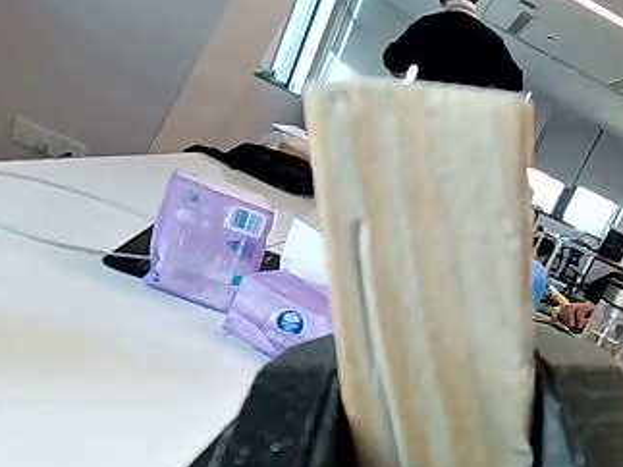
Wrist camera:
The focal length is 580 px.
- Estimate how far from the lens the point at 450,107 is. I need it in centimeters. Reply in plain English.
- The distance from the camera to the point at 450,107 is 6.7cm.
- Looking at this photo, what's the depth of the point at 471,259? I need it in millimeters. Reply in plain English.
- From the viewpoint of this photo, the point at 471,259 is 66mm away.
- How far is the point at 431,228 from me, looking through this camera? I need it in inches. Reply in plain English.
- Along the camera's viewing axis, the point at 431,228 is 2.6in out.
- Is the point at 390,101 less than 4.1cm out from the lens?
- no
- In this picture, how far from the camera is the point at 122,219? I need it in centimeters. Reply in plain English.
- The distance from the camera to the point at 122,219 is 70.2cm.
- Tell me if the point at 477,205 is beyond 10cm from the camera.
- no
